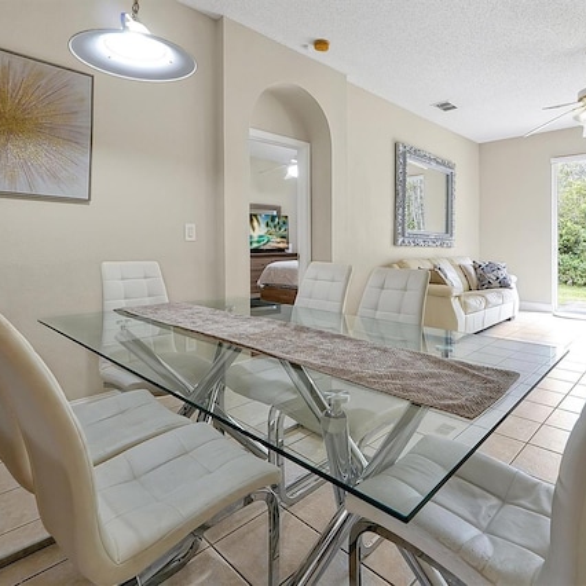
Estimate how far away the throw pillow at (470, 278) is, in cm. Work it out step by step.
Endpoints: (464, 263), (473, 290)
Actual span: about 38.4 cm
Span in pixels = sqrt((473 - 464)^2 + (290 - 263)^2) = 28 px
Focal length: about 420 px
Depth = focal length * actual span / span in pixels = 420 * 38.4 / 28 = 576.0 cm
